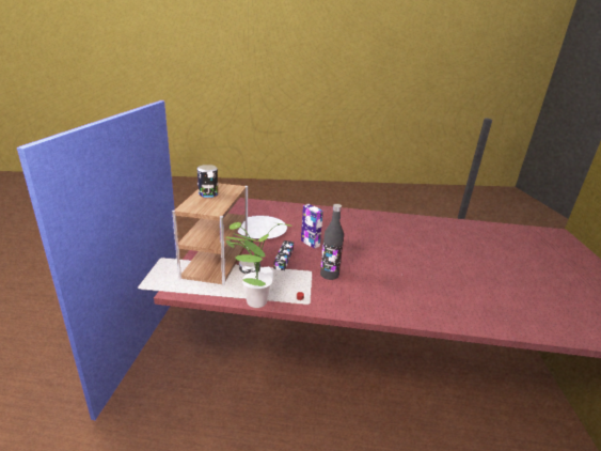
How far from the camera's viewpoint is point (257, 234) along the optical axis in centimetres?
180.6

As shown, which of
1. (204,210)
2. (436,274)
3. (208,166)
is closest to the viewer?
(204,210)

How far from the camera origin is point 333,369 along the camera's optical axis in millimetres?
2012

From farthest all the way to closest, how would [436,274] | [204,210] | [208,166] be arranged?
[436,274] → [208,166] → [204,210]

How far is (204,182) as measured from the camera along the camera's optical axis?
4.646 feet

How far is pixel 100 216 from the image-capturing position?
1.556 m

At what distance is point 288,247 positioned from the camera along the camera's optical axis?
1644mm

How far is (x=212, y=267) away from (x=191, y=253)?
0.172 metres

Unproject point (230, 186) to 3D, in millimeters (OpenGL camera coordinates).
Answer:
(-291, 160, -1575)

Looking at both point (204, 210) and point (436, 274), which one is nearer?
point (204, 210)

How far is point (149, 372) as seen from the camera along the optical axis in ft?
6.275

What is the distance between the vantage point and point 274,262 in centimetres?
153.7

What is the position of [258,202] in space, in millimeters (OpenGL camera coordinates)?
(-238, 129, -2165)

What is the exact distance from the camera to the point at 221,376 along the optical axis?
191.9 cm

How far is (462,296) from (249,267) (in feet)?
2.704

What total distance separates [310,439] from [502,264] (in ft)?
3.727

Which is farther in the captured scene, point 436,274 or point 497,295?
point 436,274

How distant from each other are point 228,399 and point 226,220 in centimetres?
86.9

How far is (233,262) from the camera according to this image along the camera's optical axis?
60.96 inches

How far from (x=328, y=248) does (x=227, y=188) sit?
0.474 m

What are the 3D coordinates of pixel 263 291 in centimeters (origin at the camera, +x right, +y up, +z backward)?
(-12.7, -22.1, -128.7)

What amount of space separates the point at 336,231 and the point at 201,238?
20.01 inches
